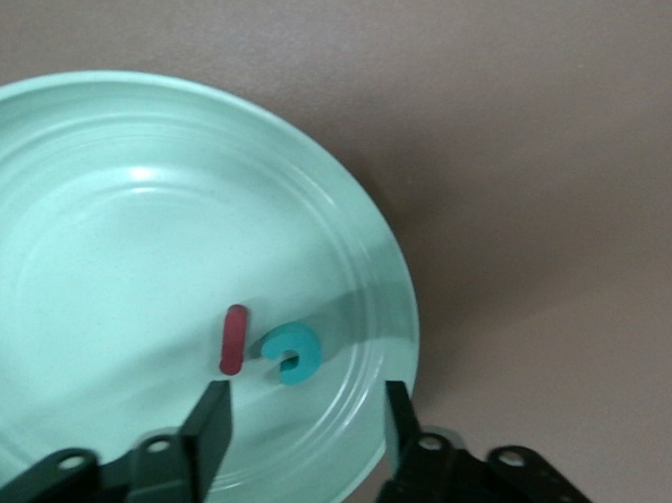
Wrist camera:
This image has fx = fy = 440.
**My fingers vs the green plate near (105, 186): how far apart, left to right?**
Left: 2.8 inches

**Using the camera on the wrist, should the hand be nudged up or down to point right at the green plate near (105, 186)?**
Up

